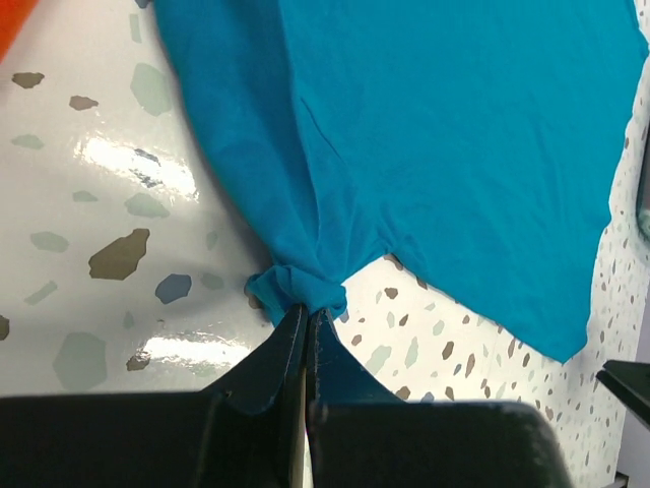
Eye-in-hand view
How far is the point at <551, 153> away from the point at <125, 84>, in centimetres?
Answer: 37.6 cm
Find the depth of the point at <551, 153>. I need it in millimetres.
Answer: 383 mm
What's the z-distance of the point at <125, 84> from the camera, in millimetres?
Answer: 151 mm
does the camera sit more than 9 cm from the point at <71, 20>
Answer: yes
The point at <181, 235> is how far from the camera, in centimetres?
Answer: 17.0 cm
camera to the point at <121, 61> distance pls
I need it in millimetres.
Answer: 150 mm
